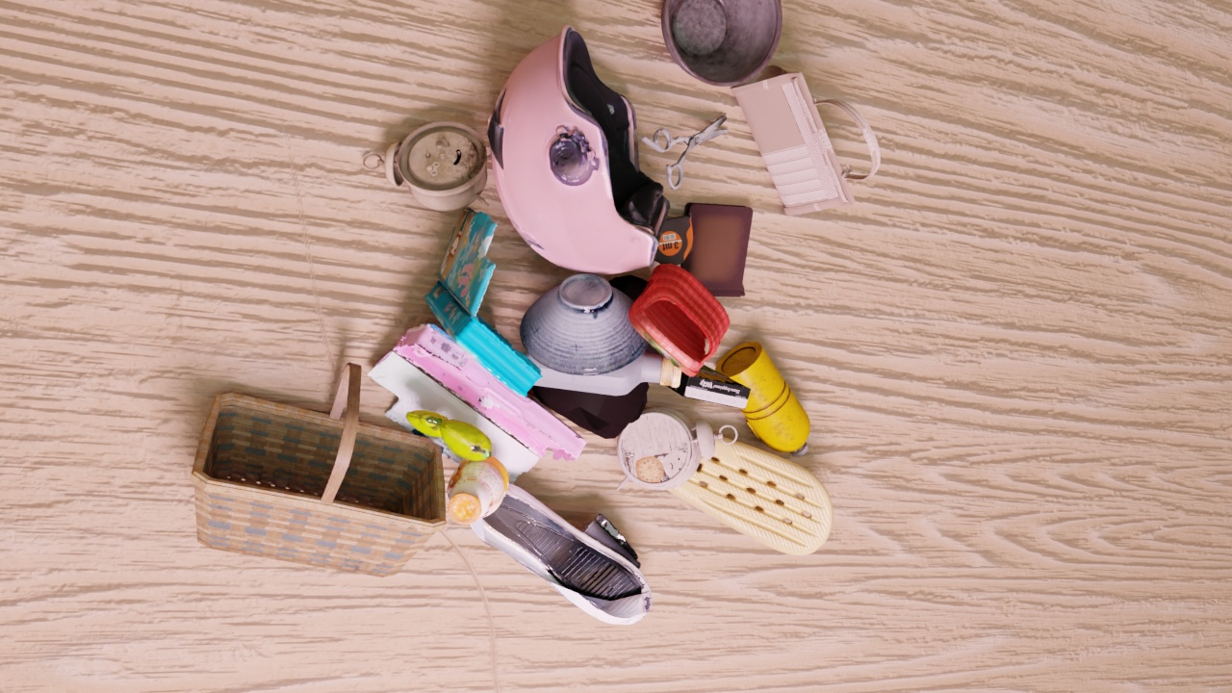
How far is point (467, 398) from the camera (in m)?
0.972
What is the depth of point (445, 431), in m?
0.941
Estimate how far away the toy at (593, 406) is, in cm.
101.4
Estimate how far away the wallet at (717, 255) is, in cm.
110.3
